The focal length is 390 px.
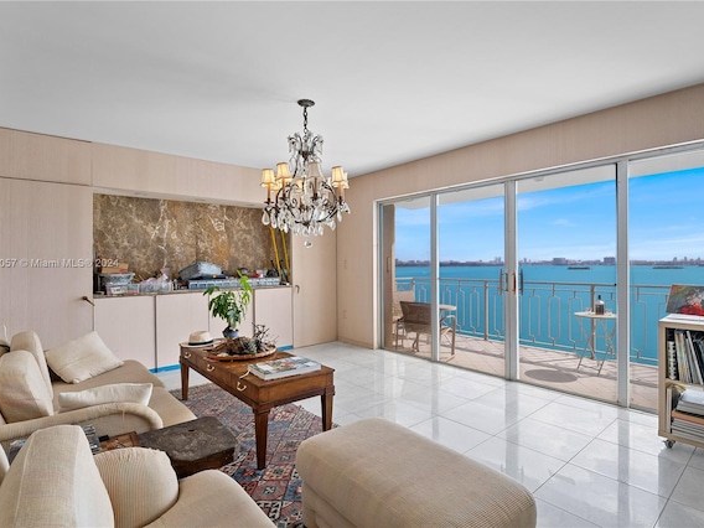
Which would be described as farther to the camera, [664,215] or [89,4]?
[664,215]

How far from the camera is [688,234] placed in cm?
323

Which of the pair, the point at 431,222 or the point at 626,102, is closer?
the point at 626,102

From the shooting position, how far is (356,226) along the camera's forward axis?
20.0ft

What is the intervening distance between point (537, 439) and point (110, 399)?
2830 mm

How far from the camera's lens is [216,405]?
3.60m

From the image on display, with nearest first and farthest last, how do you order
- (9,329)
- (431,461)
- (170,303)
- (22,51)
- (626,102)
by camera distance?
(431,461)
(22,51)
(626,102)
(9,329)
(170,303)

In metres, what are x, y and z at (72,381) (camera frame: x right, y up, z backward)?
(-2.00, -0.84, -2.83)

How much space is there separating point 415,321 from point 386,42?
3.79 meters

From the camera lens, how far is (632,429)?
3.02 metres

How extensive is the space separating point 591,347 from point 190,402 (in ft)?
13.5

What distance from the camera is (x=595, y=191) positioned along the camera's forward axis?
3720 mm

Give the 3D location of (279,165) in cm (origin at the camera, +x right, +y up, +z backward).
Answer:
(-61, 83, -329)

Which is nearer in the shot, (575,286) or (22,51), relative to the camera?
(22,51)

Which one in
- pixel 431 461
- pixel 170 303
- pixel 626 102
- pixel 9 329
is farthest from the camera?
pixel 170 303

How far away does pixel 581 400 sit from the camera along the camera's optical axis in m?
3.63

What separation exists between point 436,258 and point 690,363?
2.81 m

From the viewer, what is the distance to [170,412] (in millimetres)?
2317

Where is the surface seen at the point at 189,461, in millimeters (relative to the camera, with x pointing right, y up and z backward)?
(-630, -765, -1522)

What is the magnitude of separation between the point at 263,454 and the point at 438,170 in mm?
3738

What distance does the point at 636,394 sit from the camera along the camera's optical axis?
12.0 ft

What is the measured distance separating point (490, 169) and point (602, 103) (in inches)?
48.2

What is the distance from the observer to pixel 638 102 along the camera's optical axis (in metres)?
3.23
